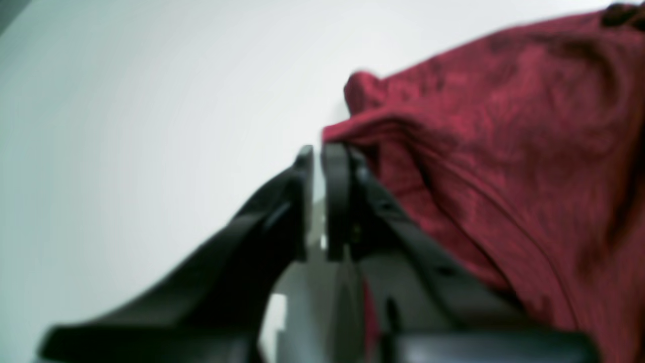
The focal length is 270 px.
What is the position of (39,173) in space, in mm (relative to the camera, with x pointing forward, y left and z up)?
(243, 261, 10)

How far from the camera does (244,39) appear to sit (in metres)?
0.199

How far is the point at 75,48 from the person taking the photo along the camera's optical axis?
0.849 feet

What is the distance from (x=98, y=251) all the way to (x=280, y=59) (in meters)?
0.197

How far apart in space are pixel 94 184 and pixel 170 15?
154 mm

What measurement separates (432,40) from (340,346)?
176 mm

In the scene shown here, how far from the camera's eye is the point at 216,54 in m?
0.205

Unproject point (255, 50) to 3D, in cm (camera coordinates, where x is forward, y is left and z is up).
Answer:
(19.4, 5.2, 9.5)

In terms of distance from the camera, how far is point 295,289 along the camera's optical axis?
0.509ft

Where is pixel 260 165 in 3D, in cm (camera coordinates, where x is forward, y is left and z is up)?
(17.6, 4.3, 1.2)

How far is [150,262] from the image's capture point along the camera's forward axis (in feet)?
0.617

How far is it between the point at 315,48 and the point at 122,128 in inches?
6.66

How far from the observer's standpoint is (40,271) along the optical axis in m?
0.221

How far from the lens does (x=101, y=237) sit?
0.206 meters

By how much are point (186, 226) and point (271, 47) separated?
13.6 centimetres

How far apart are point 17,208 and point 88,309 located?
138 millimetres

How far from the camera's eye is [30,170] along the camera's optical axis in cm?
24.8

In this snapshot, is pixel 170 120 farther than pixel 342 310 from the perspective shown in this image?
Yes

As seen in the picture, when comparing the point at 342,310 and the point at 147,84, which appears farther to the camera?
the point at 147,84

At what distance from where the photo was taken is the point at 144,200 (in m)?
0.199
